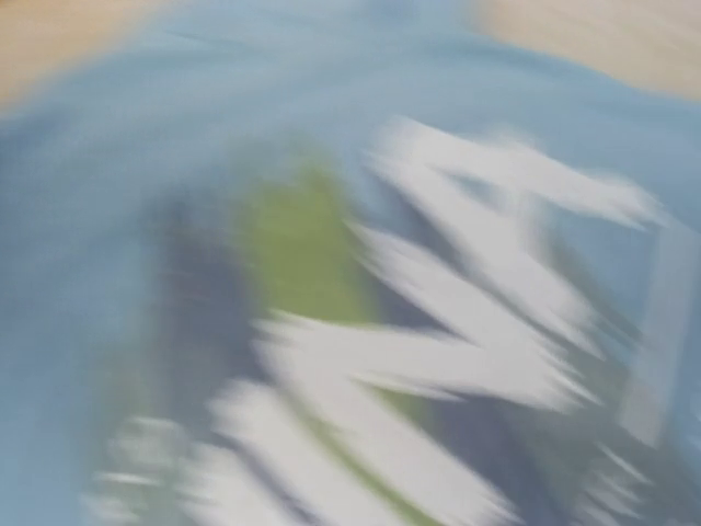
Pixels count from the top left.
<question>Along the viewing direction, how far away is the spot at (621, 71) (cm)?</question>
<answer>25.9 centimeters</answer>
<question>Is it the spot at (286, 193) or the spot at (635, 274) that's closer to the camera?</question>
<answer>The spot at (635, 274)</answer>
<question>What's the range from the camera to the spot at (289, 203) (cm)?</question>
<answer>23.4 centimeters</answer>
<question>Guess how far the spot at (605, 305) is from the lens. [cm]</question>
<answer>19.3 centimeters</answer>
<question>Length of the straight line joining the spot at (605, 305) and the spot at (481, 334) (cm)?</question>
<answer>4.8 centimeters</answer>
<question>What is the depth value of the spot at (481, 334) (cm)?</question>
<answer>19.2 centimeters</answer>
